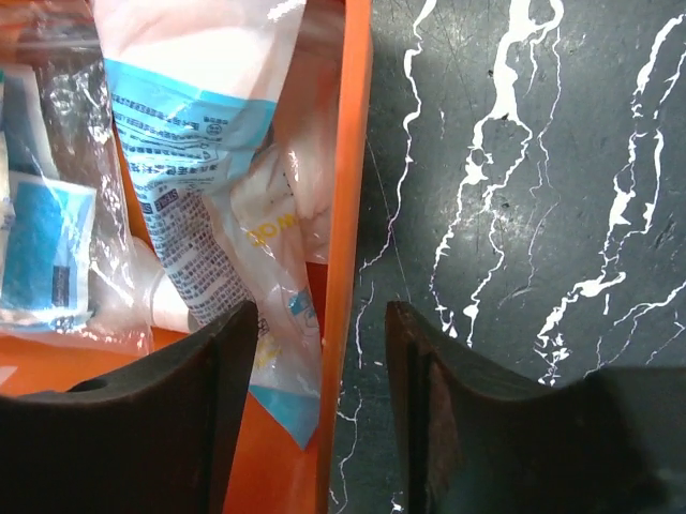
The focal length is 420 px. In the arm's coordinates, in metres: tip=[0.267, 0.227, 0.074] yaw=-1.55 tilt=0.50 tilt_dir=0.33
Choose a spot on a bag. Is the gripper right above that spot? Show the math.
Bag: at (68, 288)
Where the gripper would land: (343, 248)
Gap right in the picture ≈ -0.091 m
Gap up in the picture ≈ 0.005 m, ignoring height (the point only appears below the landing spot because of the viewpoint)
Picture right, in the arm's axes = (cos(yaw), sin(yaw)) = (cos(-1.55), sin(-1.55)) = (0.021, -1.000)
Picture up, in the arm's axes = (-sin(yaw), cos(yaw)) = (1.000, 0.021)
Move = gap right · picture right + gap up · picture up = -0.091 · (0.021, -1.000) + 0.005 · (1.000, 0.021) = (0.003, 0.091) m
Target = tip + move = (0.267, 0.227) + (0.003, 0.091) = (0.270, 0.318) m
Distance to move = √(0.003² + 0.091²) = 0.091 m
Lined up (within 0.02 m)? 0.091 ≥ 0.02, so no
